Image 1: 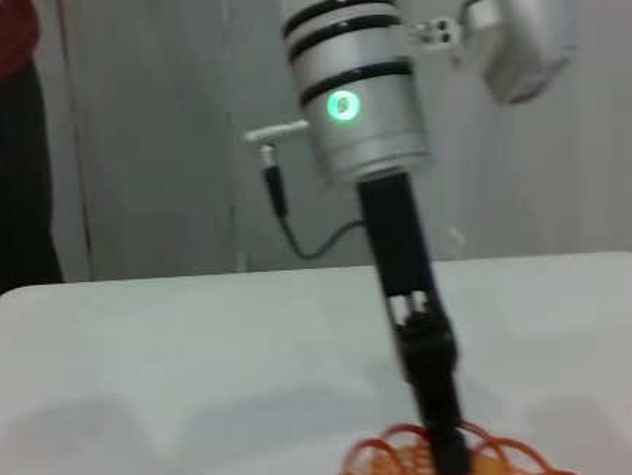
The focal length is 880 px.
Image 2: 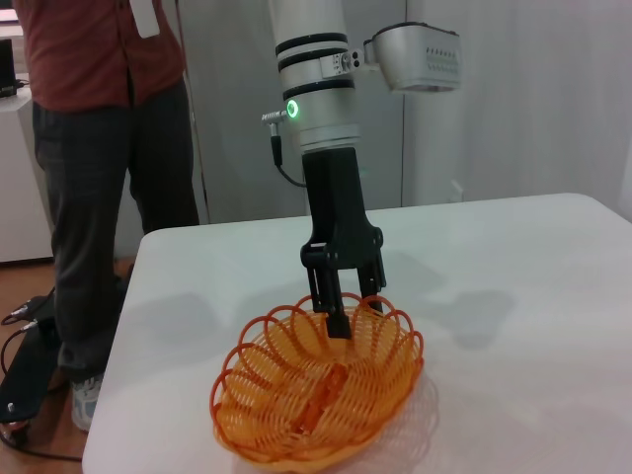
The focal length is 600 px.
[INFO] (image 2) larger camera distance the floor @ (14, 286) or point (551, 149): the floor @ (14, 286)
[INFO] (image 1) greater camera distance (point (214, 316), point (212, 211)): point (212, 211)
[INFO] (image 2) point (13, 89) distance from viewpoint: 2.0 meters
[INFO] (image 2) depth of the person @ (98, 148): 1.1 meters
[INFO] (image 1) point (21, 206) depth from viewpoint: 1.3 meters
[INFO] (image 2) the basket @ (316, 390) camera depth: 0.4 meters
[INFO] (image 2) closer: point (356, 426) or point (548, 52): point (356, 426)
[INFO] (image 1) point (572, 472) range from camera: 0.5 meters
